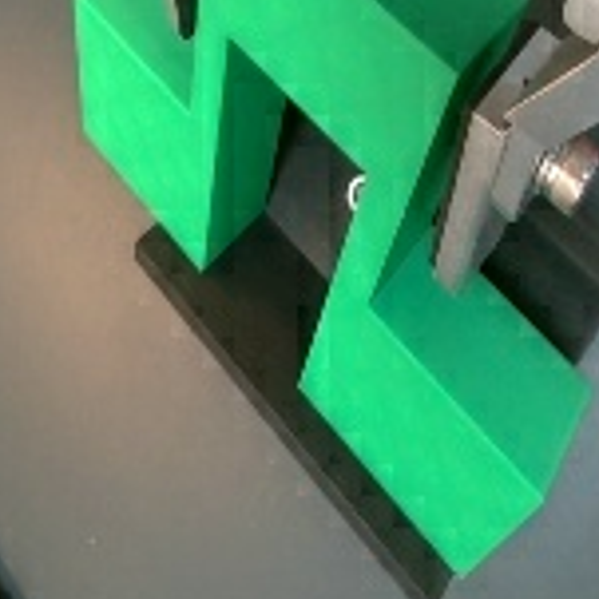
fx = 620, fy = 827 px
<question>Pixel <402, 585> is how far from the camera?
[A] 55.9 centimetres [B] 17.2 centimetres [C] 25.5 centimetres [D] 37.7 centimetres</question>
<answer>[B]</answer>
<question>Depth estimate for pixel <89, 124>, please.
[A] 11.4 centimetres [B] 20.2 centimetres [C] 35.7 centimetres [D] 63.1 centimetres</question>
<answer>[B]</answer>
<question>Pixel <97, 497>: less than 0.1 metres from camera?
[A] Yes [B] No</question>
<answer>[B]</answer>
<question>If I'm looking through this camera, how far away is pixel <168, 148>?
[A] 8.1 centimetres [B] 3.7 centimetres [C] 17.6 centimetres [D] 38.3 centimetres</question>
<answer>[C]</answer>
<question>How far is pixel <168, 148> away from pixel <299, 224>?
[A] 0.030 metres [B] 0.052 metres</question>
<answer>[B]</answer>
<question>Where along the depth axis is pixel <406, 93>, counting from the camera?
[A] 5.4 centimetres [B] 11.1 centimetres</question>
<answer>[B]</answer>
